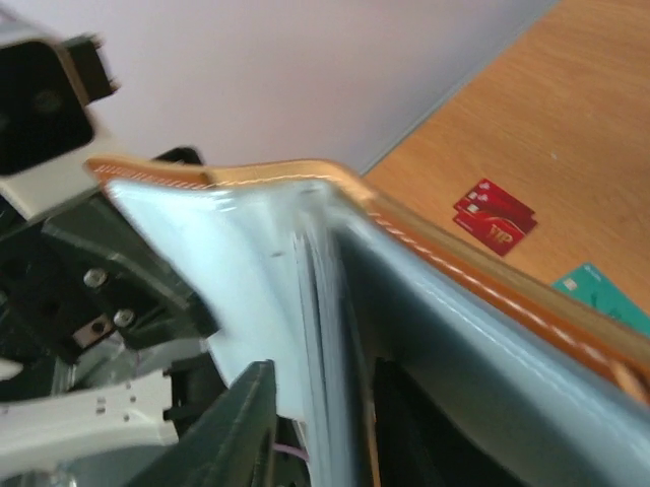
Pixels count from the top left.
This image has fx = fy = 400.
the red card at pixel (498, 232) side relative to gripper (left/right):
Right.
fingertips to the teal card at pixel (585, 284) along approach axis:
25 cm.
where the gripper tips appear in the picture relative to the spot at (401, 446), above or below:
Above.
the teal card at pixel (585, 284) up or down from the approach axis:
Down.
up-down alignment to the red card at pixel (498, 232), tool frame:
12 cm down.
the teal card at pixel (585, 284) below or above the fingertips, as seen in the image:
Above.
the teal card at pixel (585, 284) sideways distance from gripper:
25 cm right.
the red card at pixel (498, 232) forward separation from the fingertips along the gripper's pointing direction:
34 cm.
